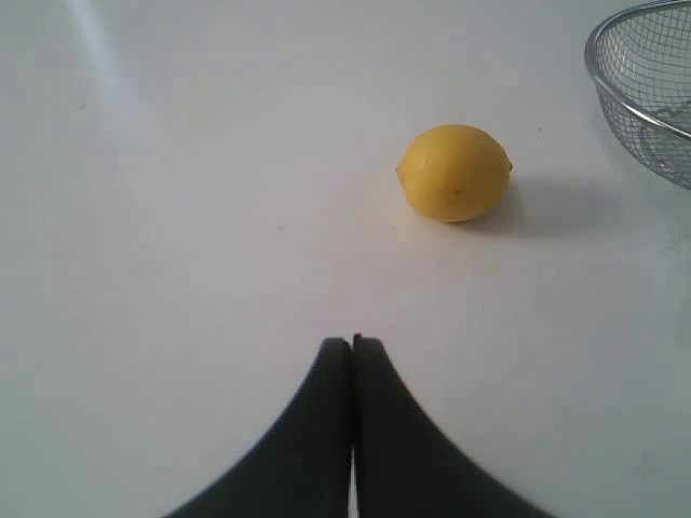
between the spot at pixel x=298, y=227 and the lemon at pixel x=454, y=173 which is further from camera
The spot at pixel x=298, y=227.
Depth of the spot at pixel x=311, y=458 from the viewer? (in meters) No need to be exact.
Approx. 0.07 meters.
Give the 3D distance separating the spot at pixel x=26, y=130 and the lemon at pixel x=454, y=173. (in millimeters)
Approx. 335 millimeters.
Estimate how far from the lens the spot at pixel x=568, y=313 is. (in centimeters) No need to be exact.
Approx. 27 centimeters.
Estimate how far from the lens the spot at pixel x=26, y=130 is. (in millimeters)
Approx. 414 millimeters.
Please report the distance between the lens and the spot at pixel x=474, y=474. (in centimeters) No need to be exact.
Approx. 7 centimeters.
